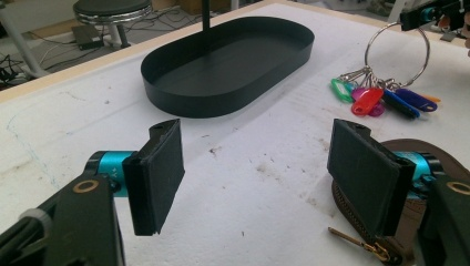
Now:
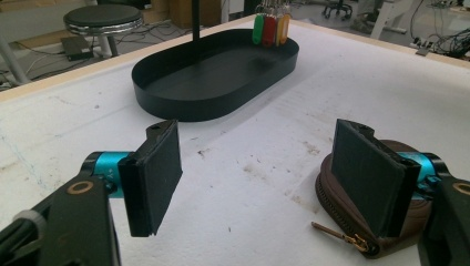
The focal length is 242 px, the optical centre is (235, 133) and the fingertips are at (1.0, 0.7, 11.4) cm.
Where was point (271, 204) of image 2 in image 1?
[285, 207]
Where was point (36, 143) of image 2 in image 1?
[48, 141]
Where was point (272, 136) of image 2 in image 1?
[286, 133]
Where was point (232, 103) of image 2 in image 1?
[244, 98]
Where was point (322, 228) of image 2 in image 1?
[339, 234]
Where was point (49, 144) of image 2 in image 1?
[61, 142]
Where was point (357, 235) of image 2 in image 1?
[378, 244]
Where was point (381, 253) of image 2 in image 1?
[404, 263]
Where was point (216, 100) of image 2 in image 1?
[227, 95]
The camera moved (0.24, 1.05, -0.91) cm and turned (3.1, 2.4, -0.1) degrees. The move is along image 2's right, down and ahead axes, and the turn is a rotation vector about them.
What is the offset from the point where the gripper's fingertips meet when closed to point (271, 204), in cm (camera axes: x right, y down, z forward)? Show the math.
In image 1: (285, 207)
Lens distortion: small
Corrected for the turn = (285, 207) rotated by (-3.1, -2.4, 0.1) degrees = (275, 221)
Shift in y = 221 - 204 = 17 px
Pixels from centre = 221 - 133 = 88 px
Depth = (focal length · move down - pixels from centre · move ahead) / shift = (242 · 1.05 - 88 · (-0.91)) / 17 = (254.1 - (-80.08)) / 17 = 334.18 / 17 = 19.7 cm
Right of the camera = (x - centre x) · depth / focal length = (271 - 235) · 19.7 / 242 = 2.9 cm
Down from the camera = (y - centre y) · depth / focal length = (204 - 133) · 19.7 / 242 = 5.8 cm
Offset = (right, down, depth) - fingertips = (2.9, 5.8, 19.7) - (1.0, 0.7, 11.4) = (1.9, 5.1, 8.3) cm
Would the fingertips close on that exact spot? no
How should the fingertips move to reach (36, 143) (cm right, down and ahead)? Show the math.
In image 1: (48, 141)
Lens distortion: small
Corrected for the turn = (48, 141) rotated by (-3.1, -2.4, 0.1) degrees = (31, 154)
Shift in y = 154 - 143 = 11 px
Pixels from centre = 154 - 133 = 21 px
Depth = (focal length · move down - pixels from centre · move ahead) / shift = (242 · 1.05 - 21 · (-0.91)) / 11 = (254.1 - (-19.11)) / 11 = 273.21 / 11 = 24.8 cm
Right of the camera ≈ -20.7 cm
Down from the camera ≈ 1.1 cm
Offset = (right, down, depth) - fingertips = (-20.7, 1.1, 24.8) - (1.0, 0.7, 11.4) = (-21.7, 0.4, 13.4) cm
Would the fingertips close on that exact spot? no
